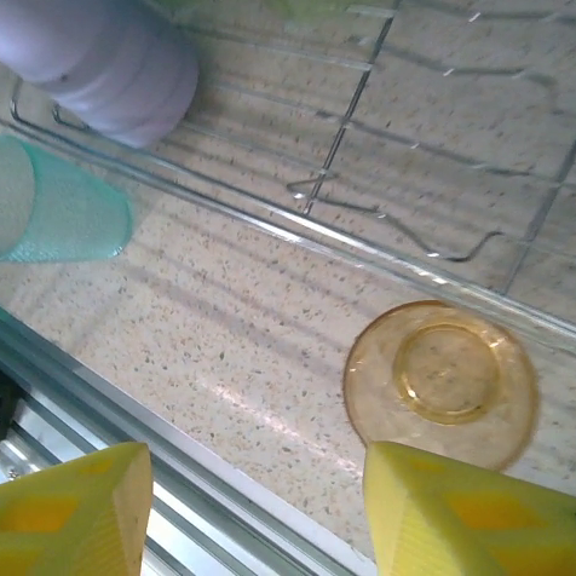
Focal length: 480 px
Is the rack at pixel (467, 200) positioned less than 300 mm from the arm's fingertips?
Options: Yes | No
Yes
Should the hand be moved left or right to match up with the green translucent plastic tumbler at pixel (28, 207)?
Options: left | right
left
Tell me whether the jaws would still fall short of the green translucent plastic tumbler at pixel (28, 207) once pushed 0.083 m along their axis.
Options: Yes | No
Yes
